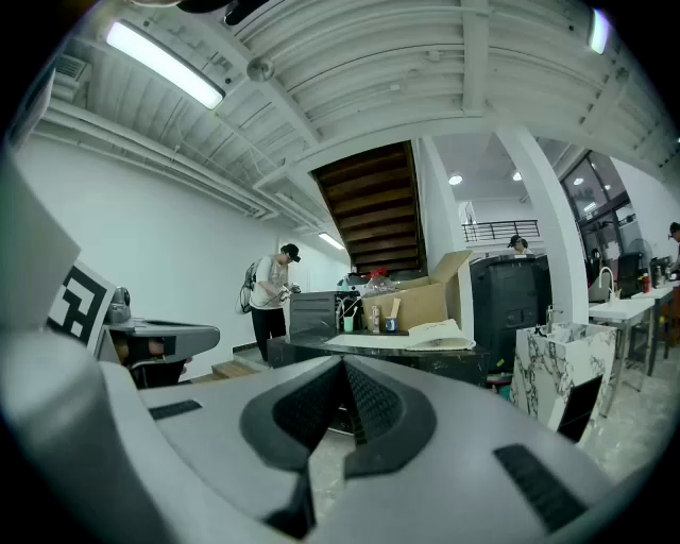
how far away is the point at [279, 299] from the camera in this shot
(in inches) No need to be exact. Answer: 71 inches or so.
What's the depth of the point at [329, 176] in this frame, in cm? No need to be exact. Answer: Maybe 197 centimeters.
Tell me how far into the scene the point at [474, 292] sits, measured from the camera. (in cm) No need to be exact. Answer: The depth is 116 centimeters.
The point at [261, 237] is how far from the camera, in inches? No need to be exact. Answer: That's 108 inches.
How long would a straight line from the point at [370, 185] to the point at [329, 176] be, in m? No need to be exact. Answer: My estimate is 0.55 meters.
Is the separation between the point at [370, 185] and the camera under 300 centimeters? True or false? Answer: true
